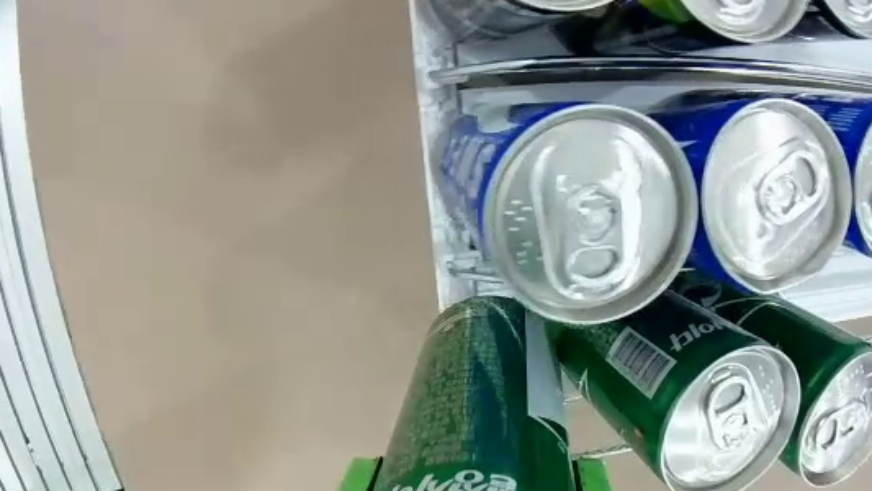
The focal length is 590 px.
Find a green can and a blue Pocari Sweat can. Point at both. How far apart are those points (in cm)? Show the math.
Green can: at (696, 391), depth ≈ 15.5 cm
Blue Pocari Sweat can: at (575, 195), depth ≈ 13.0 cm
Difference in the image plane ≈ 6.2 cm
Depth difference = 15.5 - 13.0 = 2.5 cm
Distance = √(difference in the image plane² + depth difference²) = √(6.2² + 2.5²) = 6.7 cm
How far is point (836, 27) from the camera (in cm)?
14.1
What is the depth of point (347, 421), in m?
0.299
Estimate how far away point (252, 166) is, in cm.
24.8
